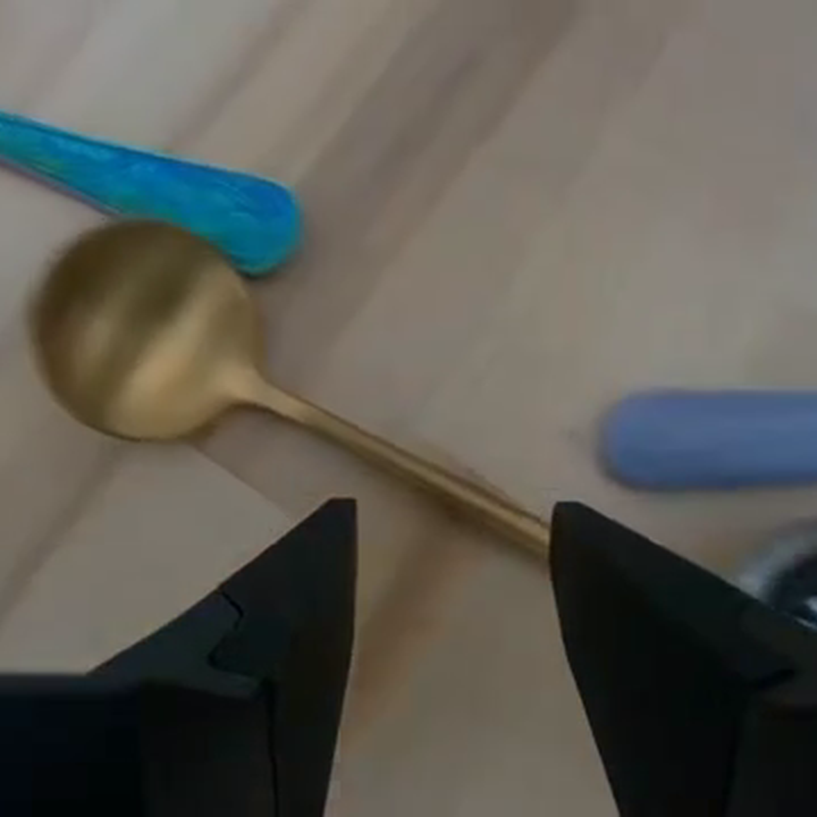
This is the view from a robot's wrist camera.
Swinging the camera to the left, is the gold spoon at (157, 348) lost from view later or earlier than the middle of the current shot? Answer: Later
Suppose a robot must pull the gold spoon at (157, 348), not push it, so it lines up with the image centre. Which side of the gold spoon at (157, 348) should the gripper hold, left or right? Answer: Right
